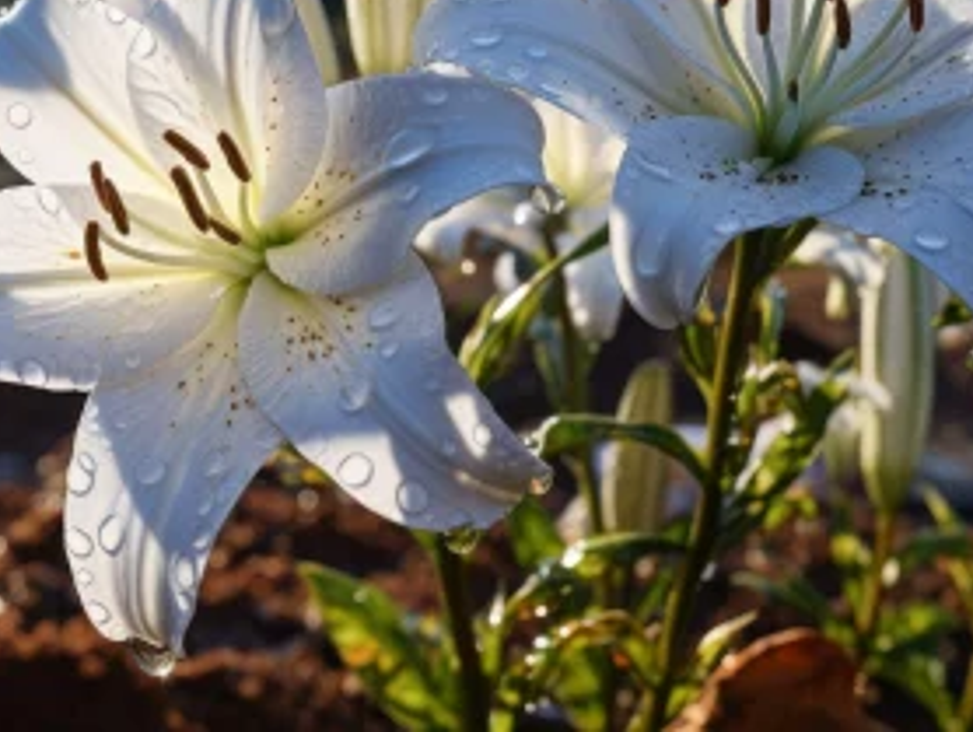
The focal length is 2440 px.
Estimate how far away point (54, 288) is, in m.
0.571
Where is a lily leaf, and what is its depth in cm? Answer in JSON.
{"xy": [617, 432], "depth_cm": 59.3}
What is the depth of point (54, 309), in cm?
56.8
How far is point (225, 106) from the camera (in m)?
0.567
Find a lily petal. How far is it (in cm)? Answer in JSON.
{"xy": [19, 292], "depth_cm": 56.6}
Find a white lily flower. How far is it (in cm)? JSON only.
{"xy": [803, 61], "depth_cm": 58.0}
